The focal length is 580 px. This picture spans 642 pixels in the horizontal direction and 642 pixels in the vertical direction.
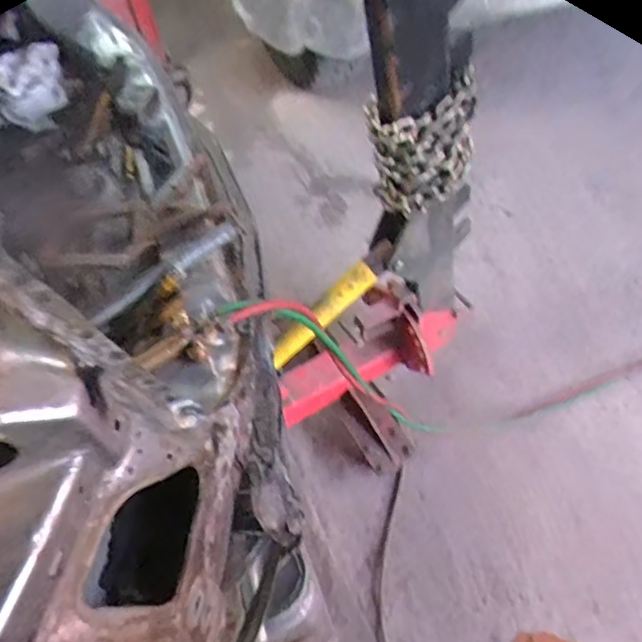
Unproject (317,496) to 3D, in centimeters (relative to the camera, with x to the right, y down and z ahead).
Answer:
(-1.0, 44.1, 144.3)

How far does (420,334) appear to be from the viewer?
4.478 feet

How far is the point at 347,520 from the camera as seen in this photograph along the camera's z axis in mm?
1408

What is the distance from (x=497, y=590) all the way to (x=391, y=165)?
963 millimetres

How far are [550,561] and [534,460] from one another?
0.755ft

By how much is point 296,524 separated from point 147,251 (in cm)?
44.6

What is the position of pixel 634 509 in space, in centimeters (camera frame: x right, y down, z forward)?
(76.6, 46.1, 140.6)

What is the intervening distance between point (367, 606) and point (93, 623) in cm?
93.7

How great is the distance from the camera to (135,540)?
635 millimetres

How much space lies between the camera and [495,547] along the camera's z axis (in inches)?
52.87

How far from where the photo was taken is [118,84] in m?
1.111

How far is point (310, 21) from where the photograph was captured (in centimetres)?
194.1

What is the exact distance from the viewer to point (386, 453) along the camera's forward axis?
1.378 metres

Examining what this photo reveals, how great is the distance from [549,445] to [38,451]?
128.7 centimetres

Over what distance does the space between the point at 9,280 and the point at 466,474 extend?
4.077 feet

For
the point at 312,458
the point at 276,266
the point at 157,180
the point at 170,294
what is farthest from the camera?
the point at 276,266

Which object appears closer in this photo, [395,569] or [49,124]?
[49,124]

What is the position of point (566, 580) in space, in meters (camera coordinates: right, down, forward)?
(0.565, 0.596, 1.324)

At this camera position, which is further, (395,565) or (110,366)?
(395,565)

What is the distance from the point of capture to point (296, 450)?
1496 millimetres

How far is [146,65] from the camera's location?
117.0 cm

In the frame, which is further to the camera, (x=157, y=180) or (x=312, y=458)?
(x=312, y=458)

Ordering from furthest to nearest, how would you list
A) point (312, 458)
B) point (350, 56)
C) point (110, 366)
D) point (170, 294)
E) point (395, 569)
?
point (350, 56)
point (312, 458)
point (395, 569)
point (170, 294)
point (110, 366)
